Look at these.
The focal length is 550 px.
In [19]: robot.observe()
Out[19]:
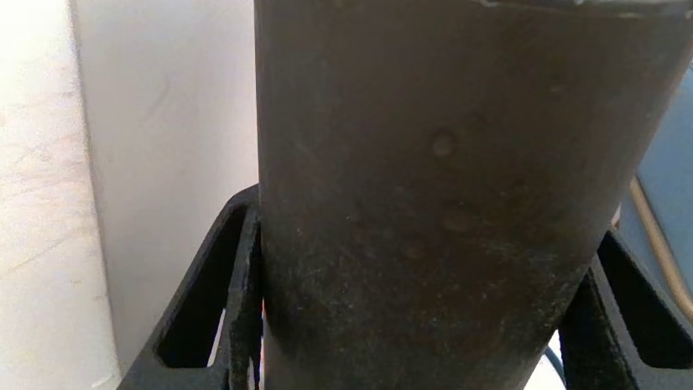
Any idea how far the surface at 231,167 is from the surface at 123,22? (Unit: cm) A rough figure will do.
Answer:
Roughly 7 cm in a straight line.
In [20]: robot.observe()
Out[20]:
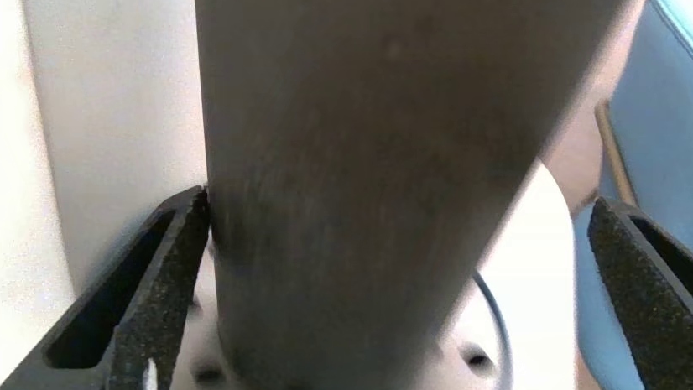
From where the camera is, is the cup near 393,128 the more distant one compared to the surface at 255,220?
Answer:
no
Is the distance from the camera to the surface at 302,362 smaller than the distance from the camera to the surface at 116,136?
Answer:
yes
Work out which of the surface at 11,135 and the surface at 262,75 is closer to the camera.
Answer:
The closer one is the surface at 262,75.
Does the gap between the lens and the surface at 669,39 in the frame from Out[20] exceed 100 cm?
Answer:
no
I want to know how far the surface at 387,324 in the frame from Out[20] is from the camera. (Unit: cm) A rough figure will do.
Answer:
11 cm, roughly.
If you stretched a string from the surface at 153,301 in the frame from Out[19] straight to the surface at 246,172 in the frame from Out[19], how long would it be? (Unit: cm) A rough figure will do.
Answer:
approx 5 cm
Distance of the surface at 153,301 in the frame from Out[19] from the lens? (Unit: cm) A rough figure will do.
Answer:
14 cm, roughly.
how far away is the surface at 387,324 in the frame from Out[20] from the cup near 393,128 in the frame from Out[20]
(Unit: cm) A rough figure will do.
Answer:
I get 5 cm.
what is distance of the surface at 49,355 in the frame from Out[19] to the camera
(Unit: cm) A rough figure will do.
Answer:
It's 12 cm away.
